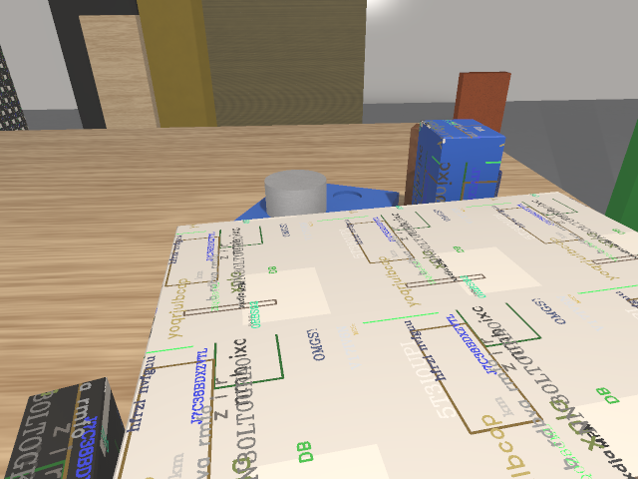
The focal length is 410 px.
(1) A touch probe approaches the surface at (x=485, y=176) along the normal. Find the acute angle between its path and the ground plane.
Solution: 0 degrees
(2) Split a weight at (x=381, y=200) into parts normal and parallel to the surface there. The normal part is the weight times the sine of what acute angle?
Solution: 90 degrees
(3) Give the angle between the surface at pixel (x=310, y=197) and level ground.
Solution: 90 degrees
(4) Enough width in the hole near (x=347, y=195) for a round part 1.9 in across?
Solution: No
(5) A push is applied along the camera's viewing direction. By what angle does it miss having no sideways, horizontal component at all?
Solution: 62 degrees
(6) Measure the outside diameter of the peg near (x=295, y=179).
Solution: 2.0 in
